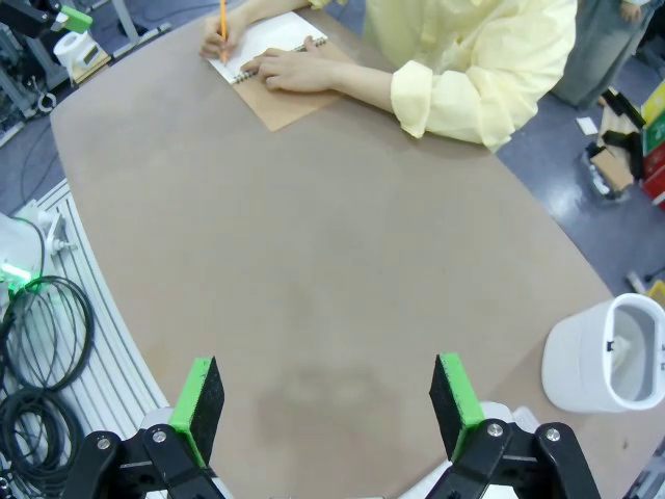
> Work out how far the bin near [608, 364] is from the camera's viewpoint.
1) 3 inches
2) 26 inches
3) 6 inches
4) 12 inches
4) 12 inches
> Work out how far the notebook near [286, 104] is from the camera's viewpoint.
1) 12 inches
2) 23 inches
2) 23 inches
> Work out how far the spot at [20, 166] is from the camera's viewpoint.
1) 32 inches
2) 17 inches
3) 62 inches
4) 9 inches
3) 62 inches
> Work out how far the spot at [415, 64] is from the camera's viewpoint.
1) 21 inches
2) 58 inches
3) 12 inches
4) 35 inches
1) 21 inches
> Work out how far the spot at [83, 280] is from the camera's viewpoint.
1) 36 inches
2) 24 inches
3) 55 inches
2) 24 inches
